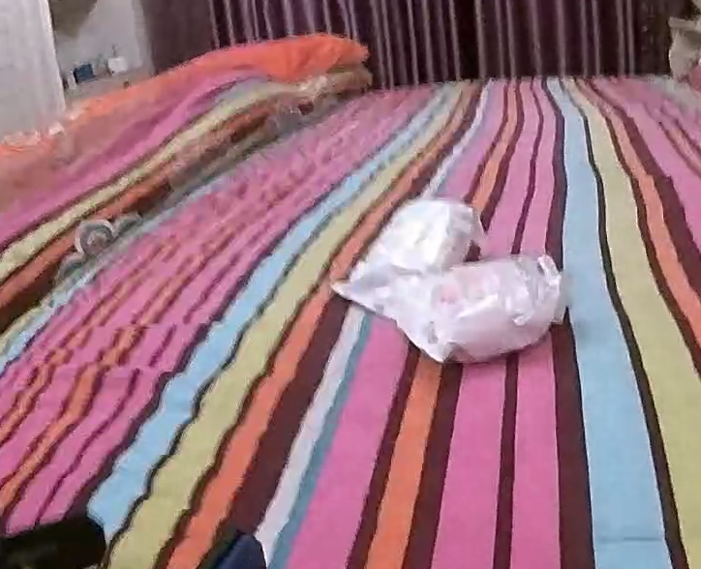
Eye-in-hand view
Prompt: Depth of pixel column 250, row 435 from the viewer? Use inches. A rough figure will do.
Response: 13 in

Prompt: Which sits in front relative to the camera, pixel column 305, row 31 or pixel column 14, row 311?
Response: pixel column 14, row 311

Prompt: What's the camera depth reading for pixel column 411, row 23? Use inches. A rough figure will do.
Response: 106 in

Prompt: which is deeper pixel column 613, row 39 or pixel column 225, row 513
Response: pixel column 613, row 39

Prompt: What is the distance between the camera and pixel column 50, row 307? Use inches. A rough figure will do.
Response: 24 in

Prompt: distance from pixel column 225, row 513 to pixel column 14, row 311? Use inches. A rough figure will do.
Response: 18 in

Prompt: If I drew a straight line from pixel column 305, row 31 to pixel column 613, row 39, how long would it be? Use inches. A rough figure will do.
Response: 59 in

